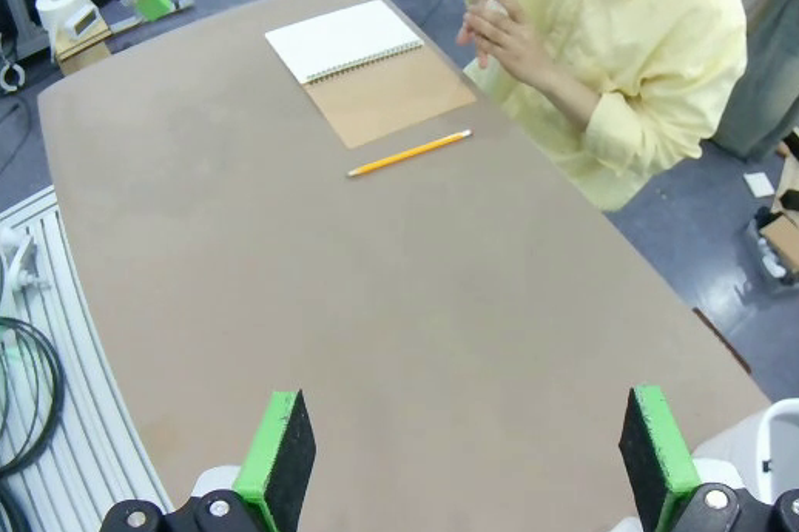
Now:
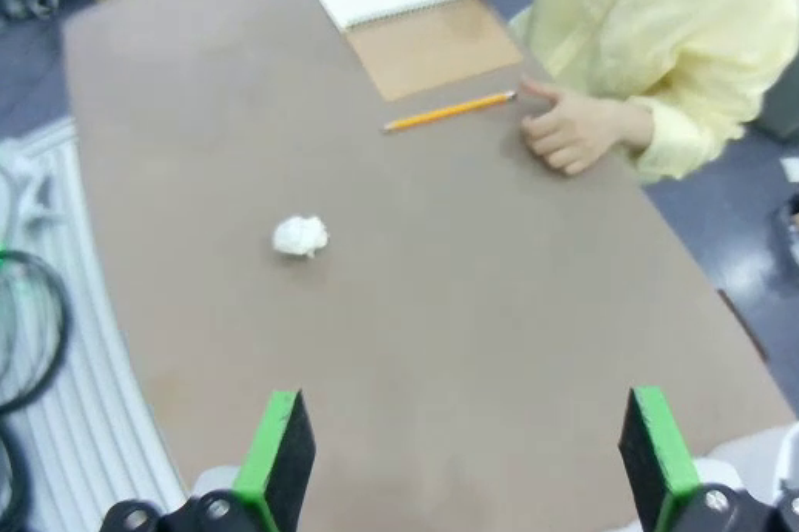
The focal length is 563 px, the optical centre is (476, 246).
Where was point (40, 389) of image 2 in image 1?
[36, 450]
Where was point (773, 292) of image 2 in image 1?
[750, 306]
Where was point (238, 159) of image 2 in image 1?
[213, 213]
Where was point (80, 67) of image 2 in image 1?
[57, 135]
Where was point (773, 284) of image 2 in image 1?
[749, 299]
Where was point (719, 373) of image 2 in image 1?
[695, 375]
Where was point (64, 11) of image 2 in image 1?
[32, 87]
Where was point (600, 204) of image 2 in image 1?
[562, 227]
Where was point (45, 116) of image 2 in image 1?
[20, 193]
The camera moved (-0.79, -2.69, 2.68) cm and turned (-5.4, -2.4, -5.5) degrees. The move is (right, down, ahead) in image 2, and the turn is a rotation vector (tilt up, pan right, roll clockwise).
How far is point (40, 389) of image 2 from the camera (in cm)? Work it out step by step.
In image 1: (36, 450)
Lens distortion: too large to triangulate
Estimated depth ≈ 53.6 cm
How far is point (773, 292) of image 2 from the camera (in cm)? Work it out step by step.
In image 1: (750, 306)
Lens distortion: too large to triangulate
Estimated depth ≈ 176.9 cm
